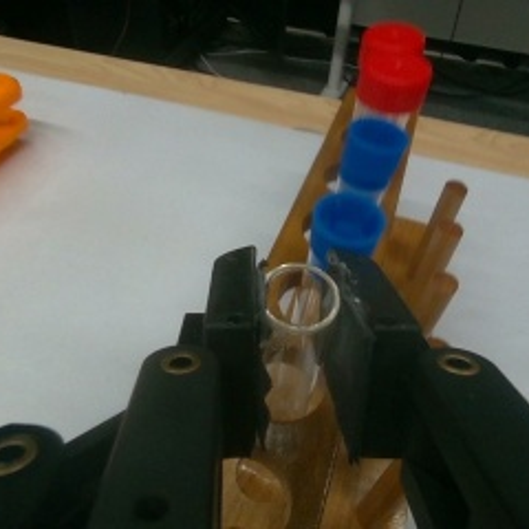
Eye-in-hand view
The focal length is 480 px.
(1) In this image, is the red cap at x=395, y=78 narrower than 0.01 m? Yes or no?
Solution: No
